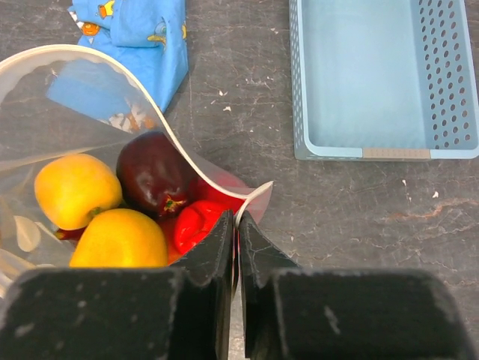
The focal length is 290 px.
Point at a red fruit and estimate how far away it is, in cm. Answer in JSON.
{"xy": [153, 172], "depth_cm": 23.0}
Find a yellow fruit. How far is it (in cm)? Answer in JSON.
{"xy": [77, 187], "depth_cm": 20.7}
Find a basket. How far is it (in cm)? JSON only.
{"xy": [383, 69], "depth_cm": 42.9}
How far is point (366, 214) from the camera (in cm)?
39.6
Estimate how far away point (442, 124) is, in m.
0.383
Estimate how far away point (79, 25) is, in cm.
41.7
